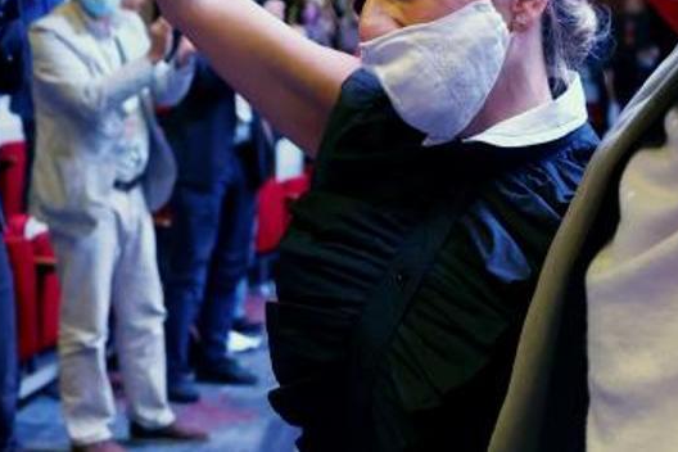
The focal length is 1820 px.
What depth would a depth sensor at the camera report for the white face mask at (441,67)?
a: 2.6 feet
b: 1.3 feet
c: 5.2 feet
c
